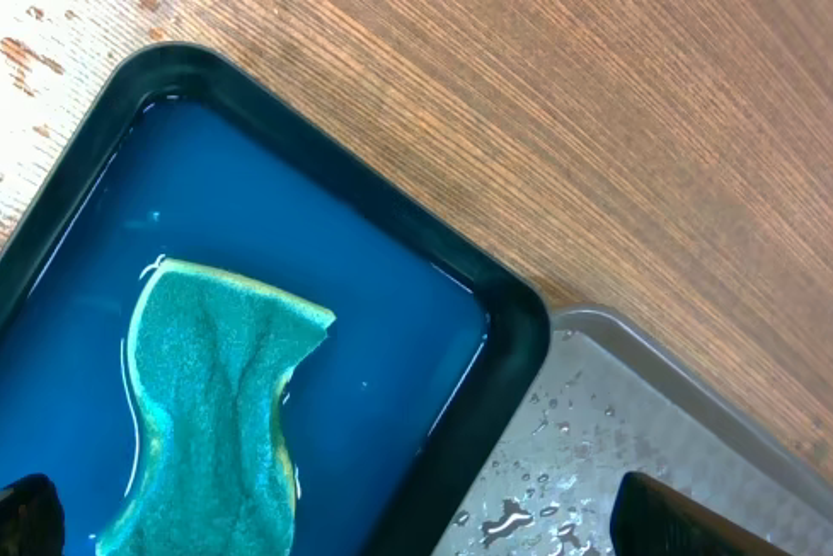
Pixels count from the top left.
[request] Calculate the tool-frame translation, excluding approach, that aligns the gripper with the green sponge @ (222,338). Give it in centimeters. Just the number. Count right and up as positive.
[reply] [-4.0, -2.3]
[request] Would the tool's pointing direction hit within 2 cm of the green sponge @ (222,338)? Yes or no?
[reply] no
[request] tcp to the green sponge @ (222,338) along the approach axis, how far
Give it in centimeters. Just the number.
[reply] 9.9
